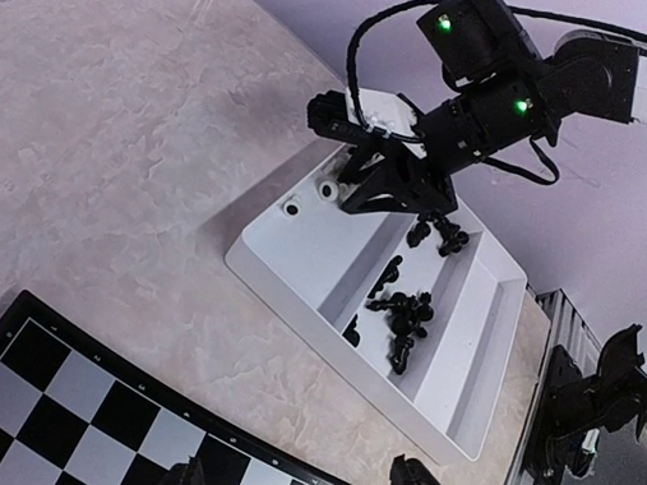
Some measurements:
[request] Camera-to-spot at pixel (x=512, y=295) range (centimetres)? Just the number.
[reply] 49.7
[request] I'd like to know which is nearer the camera: the spot at pixel (x=545, y=130) or the spot at pixel (x=31, y=350).
[reply] spot at pixel (x=31, y=350)
[request] The spot at pixel (x=577, y=223) is how far from the camera (centimetres)? Just the number.
[reply] 57.5
[request] What's the range from the camera to the spot at pixel (x=223, y=110) (centimetres)? Just the number.
[reply] 42.0
[request] Work out how far the spot at pixel (x=577, y=223) is from the spot at pixel (x=545, y=130). Report lengths in centimetres. Just the number.
[reply] 31.9
[request] How far away from the viewer does the spot at pixel (x=84, y=101) sit (centimetres)? Just the number.
[reply] 33.6
[request] For this image, is the spot at pixel (x=486, y=139) less than 20 centimetres away from the camera?
[reply] No.
[request] Distance of the spot at pixel (x=223, y=110) relative to the spot at pixel (x=512, y=295) (centimetres)? Just the number.
[reply] 37.8
